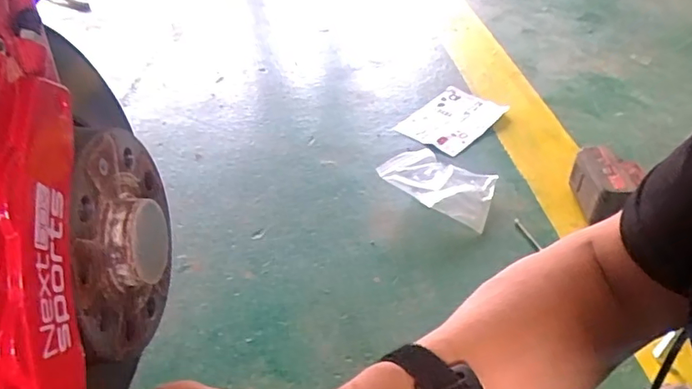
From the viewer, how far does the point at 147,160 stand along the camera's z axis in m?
0.386

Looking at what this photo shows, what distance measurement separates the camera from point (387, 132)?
98.2 cm

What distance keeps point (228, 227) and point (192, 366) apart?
0.770 ft

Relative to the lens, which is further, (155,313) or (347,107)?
(347,107)

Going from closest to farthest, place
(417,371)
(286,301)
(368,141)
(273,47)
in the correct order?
(417,371)
(286,301)
(368,141)
(273,47)

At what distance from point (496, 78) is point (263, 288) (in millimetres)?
677

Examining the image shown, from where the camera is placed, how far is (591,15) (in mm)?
1294

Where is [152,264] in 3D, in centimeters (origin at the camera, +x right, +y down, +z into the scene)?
(-12.3, 4.4, 34.0)

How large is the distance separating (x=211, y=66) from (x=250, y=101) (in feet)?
0.540

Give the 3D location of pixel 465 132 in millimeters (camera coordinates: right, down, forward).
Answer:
(215, -112, 960)

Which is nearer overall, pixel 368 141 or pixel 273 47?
pixel 368 141

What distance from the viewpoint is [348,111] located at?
102.9cm

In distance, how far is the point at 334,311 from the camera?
691mm

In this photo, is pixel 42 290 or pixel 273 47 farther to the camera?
pixel 273 47

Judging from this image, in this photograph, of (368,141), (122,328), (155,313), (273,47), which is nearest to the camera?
(122,328)

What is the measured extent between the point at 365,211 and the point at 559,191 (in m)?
0.304

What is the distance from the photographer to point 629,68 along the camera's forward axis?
110.3cm

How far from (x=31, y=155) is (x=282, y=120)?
0.812m

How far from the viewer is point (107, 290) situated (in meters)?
0.318

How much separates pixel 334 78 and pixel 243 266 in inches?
20.59

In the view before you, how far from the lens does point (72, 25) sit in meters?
1.350

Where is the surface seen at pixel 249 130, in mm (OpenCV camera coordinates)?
(-180, -119, 999)

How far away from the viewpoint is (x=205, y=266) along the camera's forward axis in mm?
764
